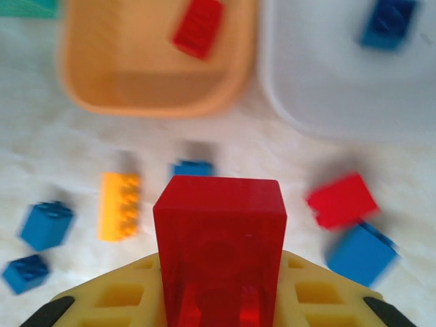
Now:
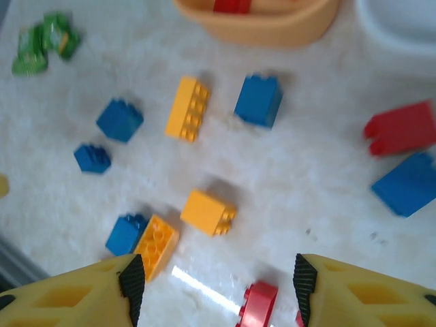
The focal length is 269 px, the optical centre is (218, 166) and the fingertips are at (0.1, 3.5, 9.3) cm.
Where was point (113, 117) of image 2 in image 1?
[37, 227]
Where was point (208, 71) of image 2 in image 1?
[133, 153]
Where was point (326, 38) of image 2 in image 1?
[244, 101]
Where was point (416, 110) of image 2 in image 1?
[351, 183]
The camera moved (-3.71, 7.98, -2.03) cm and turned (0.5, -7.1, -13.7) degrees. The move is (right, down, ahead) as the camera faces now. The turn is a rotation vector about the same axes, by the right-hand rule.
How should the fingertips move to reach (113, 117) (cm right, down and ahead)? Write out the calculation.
Match in image 1: (37, 227)
Lens distortion: small
Without the rotation = (37, 227) rotated by (-0.5, 7.1, 13.7) degrees = (73, 187)
Shift in y = 187 - 117 = 70 px
Pixels from centre = 187 - 166 = 21 px
Depth = (focal length × move down - pixels from centre × move ahead) / shift = (269 × 7.98 - 21 × (-2.03)) / 70 = (2146.62 - (-42.63)) / 70 = 2189.25 / 70 = 31.3 cm
Right of the camera = (x - centre x) × depth / focal length = (113 - 218) × 31.3 / 269 = -12.2 cm
Down from the camera = (y - centre y) × depth / focal length = (117 - 166) × 31.3 / 269 = -5.7 cm
From the fingertips = (right, down, depth) - fingertips = (-12.2, -5.7, 31.3) - (0.1, 3.5, 9.3) = (-12.3, -9.2, 22.0) cm
If I closed now, would that point be between the fingertips? no
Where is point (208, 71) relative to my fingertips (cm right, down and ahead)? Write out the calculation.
Match in image 1: (133, 153)
Lens distortion: small
Without the rotation = (133, 153) rotated by (-0.5, 7.1, 13.7) degrees = (173, 140)
Shift in y = 140 - 71 = 69 px
Pixels from centre = 140 - 166 = -26 px
Depth = (focal length × move down - pixels from centre × move ahead) / shift = (269 × 7.98 - (-26) × (-2.03)) / 69 = (2146.62 - 52.78) / 69 = 2093.84 / 69 = 30.3 cm
Right of the camera = (x - centre x) × depth / focal length = (208 - 218) × 30.3 / 269 = -1.1 cm
Down from the camera = (y - centre y) × depth / focal length = (71 - 166) × 30.3 / 269 = -10.7 cm
From the fingertips = (right, down, depth) - fingertips = (-1.1, -10.7, 30.3) - (0.1, 3.5, 9.3) = (-1.2, -14.2, 21.0) cm
If I closed now, would that point be between the fingertips? no
